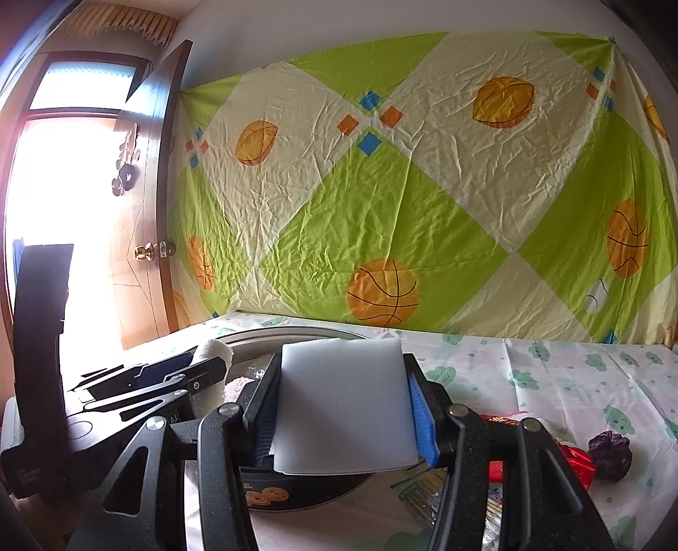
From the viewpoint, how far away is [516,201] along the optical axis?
1.169 feet

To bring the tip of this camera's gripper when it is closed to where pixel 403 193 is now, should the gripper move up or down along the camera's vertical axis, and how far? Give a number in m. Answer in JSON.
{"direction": "up", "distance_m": 0.214}

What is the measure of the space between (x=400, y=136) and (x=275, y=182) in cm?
29.1

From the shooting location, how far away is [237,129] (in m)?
0.56

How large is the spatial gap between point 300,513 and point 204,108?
972mm

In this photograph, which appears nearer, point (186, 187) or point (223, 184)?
point (223, 184)

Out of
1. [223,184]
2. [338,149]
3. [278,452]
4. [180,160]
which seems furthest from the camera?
[180,160]

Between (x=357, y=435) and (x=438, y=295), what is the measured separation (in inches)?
16.54

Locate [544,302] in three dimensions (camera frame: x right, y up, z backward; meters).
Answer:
(0.386, -0.021, -0.388)

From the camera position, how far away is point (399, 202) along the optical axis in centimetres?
44.1

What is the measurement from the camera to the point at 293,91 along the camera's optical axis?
1.547ft

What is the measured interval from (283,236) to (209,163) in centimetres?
36.0

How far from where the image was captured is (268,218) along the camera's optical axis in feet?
1.86

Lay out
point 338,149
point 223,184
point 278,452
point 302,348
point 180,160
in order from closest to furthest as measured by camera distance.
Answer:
point 278,452 → point 302,348 → point 338,149 → point 223,184 → point 180,160

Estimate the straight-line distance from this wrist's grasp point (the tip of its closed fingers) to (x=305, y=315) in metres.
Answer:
0.48

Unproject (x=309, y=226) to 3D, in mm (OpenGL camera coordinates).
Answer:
(-69, 137, -529)

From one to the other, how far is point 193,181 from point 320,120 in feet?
1.49

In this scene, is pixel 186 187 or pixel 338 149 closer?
pixel 338 149

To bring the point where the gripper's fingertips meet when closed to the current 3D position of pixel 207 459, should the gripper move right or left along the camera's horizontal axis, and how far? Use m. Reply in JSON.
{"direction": "left", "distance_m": 0.036}

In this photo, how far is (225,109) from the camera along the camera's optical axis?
56.0cm

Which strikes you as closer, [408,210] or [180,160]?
[408,210]

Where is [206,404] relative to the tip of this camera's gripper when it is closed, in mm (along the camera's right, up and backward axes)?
(-95, -42, -21)

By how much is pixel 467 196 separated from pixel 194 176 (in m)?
0.74

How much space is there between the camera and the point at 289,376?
4.05 inches

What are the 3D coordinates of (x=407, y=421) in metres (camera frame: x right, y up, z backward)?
(0.025, -0.049, -0.089)

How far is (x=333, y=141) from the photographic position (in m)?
0.46

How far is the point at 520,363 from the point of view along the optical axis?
0.33 m
